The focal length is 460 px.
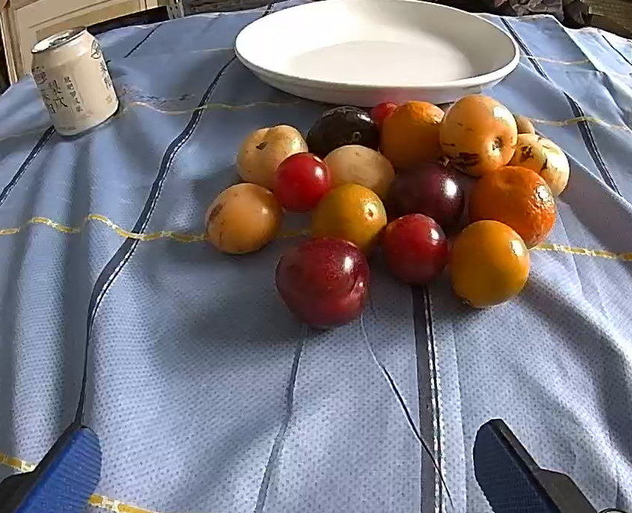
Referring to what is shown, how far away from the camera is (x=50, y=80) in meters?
0.33

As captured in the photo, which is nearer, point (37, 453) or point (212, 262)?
point (37, 453)

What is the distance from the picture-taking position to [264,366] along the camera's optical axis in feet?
0.65

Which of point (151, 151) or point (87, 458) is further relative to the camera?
point (151, 151)

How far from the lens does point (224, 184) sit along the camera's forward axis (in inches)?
11.51

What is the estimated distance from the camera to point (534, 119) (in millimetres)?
340

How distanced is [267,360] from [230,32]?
0.48 m

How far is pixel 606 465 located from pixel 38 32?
172.6cm

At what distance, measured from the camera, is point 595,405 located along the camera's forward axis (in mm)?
171

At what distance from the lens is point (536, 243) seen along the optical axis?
0.733ft

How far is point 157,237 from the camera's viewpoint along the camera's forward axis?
0.26 meters

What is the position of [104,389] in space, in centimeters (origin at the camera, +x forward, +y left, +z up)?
(18.3, 9.3, -5.8)

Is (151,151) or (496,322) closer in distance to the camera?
(496,322)

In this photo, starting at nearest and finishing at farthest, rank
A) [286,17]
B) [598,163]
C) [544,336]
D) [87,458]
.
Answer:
[87,458] → [544,336] → [598,163] → [286,17]

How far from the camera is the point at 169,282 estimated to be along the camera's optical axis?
23.5 centimetres

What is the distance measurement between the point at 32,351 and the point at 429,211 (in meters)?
0.22

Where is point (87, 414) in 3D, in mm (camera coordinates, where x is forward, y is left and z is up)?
(176, 99, -68)

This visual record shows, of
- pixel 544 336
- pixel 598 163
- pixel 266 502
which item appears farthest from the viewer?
pixel 598 163

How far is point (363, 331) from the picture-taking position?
0.682ft

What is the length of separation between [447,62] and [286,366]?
1.123 ft

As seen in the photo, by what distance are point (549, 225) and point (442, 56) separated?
0.27 metres

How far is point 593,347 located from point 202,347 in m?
0.18

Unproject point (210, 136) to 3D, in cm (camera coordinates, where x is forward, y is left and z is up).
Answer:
(33.8, 7.9, 9.2)
